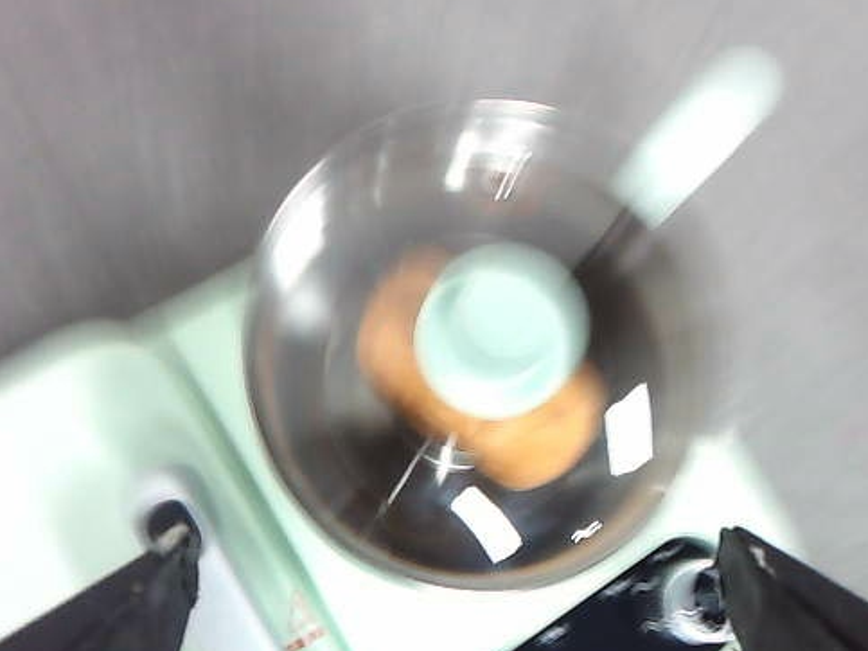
> In the approach direction, what's the distance between the fingertips and the potato seen at (563,439)?
~148 millimeters
> Left of the end effector or right of it, where's the potato seen at (563,439)?
Right
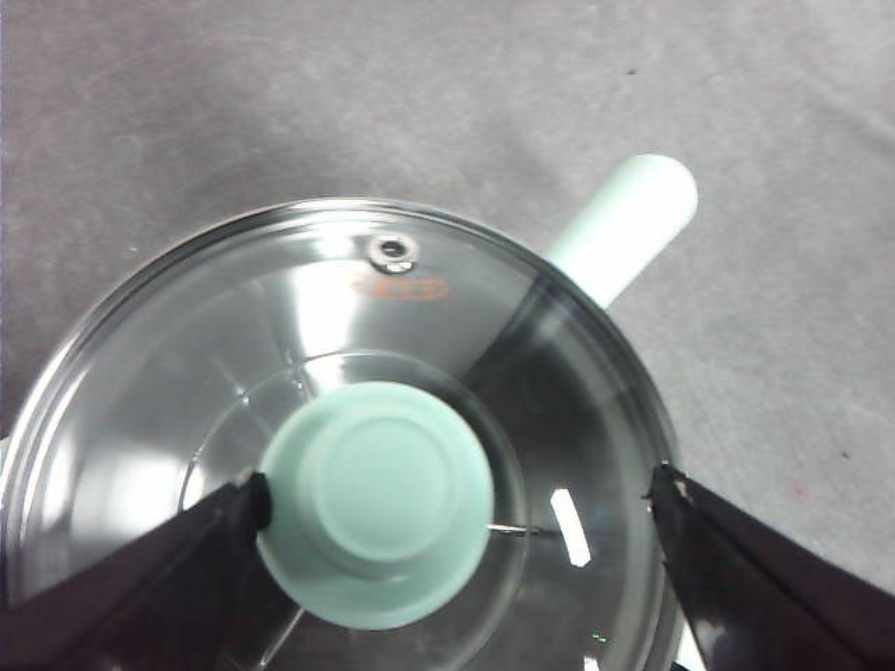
> Left of the end effector or right of it, where's the knob?
Left
